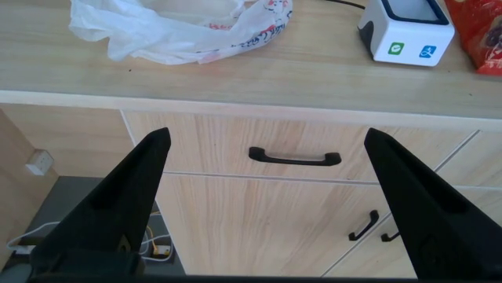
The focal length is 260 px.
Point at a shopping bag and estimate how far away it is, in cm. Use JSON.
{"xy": [188, 28], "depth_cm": 28.1}
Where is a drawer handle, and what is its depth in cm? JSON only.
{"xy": [295, 162], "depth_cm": 35.4}
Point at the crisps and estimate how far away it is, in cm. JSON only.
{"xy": [482, 31], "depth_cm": 39.4}
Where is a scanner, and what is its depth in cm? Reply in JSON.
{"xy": [406, 31], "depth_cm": 35.1}
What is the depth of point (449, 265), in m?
0.076
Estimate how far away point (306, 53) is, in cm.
37.9
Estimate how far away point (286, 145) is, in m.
0.349
